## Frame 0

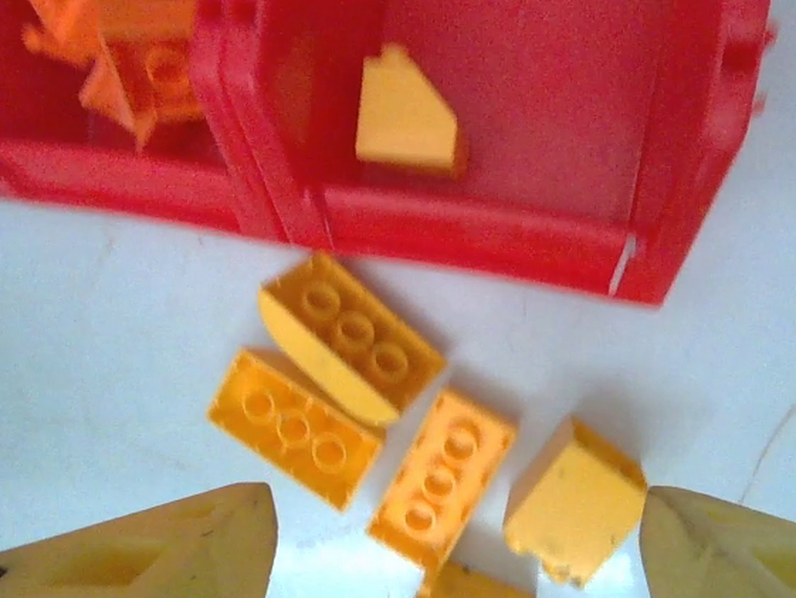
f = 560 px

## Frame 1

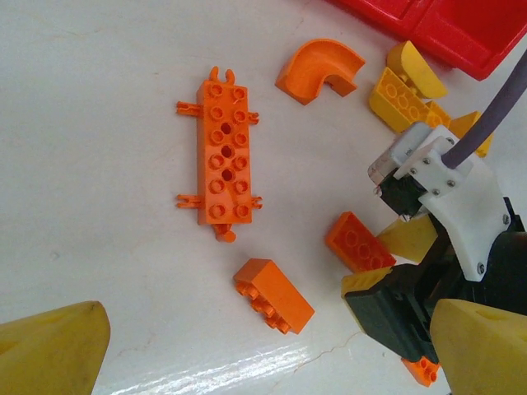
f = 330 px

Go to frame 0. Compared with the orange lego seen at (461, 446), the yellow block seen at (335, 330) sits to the left in the photo.
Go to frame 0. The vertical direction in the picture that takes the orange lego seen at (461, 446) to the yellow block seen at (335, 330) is up.
